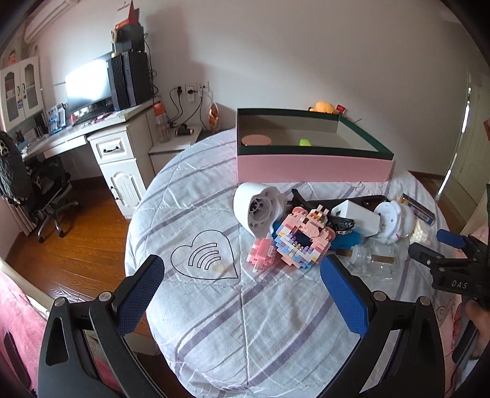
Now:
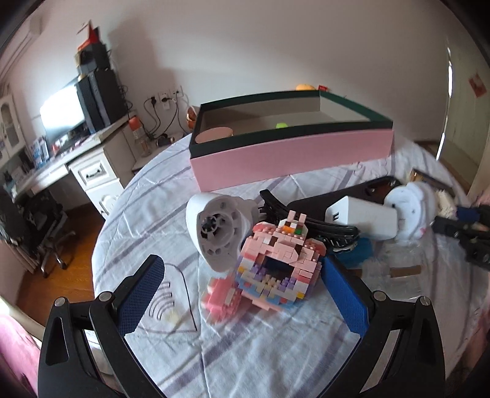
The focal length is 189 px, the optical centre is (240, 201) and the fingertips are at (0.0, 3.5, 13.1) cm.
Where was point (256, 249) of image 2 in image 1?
[293, 223]
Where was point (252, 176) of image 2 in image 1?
[280, 177]
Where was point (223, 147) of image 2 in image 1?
[262, 151]
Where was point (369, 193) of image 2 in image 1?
[364, 204]
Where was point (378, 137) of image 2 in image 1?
[380, 165]
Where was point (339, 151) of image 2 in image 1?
[347, 171]
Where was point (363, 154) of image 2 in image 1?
[366, 176]
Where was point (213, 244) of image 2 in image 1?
[254, 219]
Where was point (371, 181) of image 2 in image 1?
[367, 196]
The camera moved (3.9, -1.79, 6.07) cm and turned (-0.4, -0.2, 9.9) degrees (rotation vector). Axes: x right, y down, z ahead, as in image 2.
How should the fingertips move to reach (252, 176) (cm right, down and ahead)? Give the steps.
In image 1: (280, 177)
Lens distortion: small
With the camera's turn undone = (280, 177) rotated by (0.4, 0.2, -9.9) degrees = (276, 169)
Disparity in x = 276 - 252 = 24 px
Pixels from centre = 276 - 240 = 36 px
Depth = (focal length · move right - pixels from centre · move ahead) / disparity = (189 · 3.9 - 36 · 6.07) / 24 = (737.1 - 218.52) / 24 = 518.58 / 24 = 21.6 cm
Right of the camera = (x - centre x) · depth / focal length = (252 - 240) · 21.6 / 189 = 1.4 cm
Down from the camera = (y - centre y) · depth / focal length = (176 - 201) · 21.6 / 189 = -2.9 cm
Offset = (right, down, depth) - fingertips = (1.4, -2.9, 21.6) - (0.0, 3.5, 13.1) = (1.4, -6.4, 8.5) cm
Is that point where the fingertips would close? no
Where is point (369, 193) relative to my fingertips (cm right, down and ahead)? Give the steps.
In image 1: (364, 204)
Lens distortion: too large to triangulate
Depth ≈ 15.6 cm
Right of the camera ≈ 12.8 cm
Down from the camera ≈ -0.8 cm
Offset = (right, down, depth) - fingertips = (12.8, -0.8, 15.6) - (0.0, 3.5, 13.1) = (12.8, -4.3, 2.5) cm
Is that point where the fingertips would close? no
